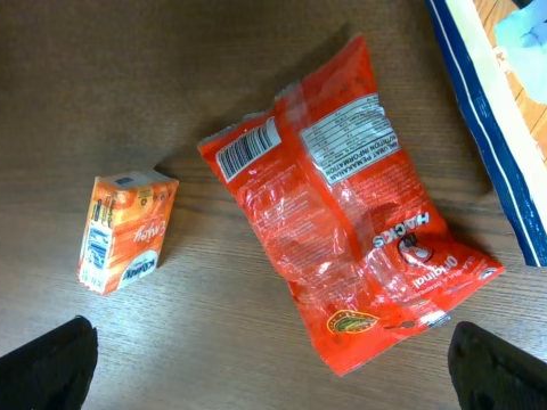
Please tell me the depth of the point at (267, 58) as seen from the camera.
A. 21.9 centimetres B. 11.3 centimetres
A
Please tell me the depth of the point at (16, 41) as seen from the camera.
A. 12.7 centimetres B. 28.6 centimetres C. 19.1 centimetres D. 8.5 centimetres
B
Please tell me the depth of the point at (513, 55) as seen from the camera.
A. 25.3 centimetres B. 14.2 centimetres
B
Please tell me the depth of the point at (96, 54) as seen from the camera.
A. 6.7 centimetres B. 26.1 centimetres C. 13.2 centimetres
B
